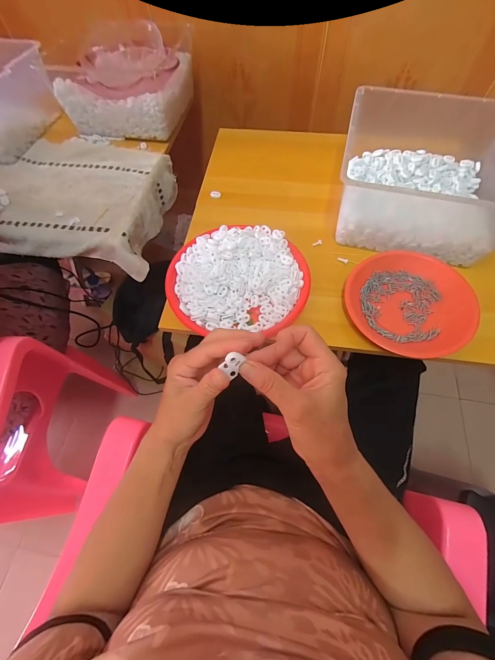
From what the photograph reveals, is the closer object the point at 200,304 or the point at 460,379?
the point at 200,304

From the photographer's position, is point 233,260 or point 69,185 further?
point 69,185

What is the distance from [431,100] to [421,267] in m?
0.322

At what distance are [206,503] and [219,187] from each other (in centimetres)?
57.8

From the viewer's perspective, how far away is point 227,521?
32.7cm

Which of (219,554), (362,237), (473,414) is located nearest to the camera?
(219,554)

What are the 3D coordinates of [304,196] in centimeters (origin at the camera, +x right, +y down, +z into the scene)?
(12.3, -28.7, 60.7)

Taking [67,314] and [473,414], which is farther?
[473,414]

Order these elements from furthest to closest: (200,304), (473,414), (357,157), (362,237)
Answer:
1. (473,414)
2. (357,157)
3. (362,237)
4. (200,304)

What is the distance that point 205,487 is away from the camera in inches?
16.64

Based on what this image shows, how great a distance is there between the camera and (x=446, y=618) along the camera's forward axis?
0.248 meters

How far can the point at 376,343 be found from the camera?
17.41 inches

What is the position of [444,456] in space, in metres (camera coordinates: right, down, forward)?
(0.563, 0.363, 0.807)

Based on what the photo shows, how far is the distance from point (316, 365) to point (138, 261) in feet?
1.517

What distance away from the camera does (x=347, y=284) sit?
1.552 feet

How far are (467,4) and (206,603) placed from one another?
3.562ft

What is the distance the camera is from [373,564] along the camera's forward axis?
0.883ft

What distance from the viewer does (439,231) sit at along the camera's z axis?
1.605ft

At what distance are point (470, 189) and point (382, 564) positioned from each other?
25.26 inches

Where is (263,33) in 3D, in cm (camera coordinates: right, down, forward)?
(3.9, -72.2, 68.7)

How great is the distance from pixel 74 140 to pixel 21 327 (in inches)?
19.06

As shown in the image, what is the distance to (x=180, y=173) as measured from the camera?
97.1 cm

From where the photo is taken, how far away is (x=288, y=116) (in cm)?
82.9
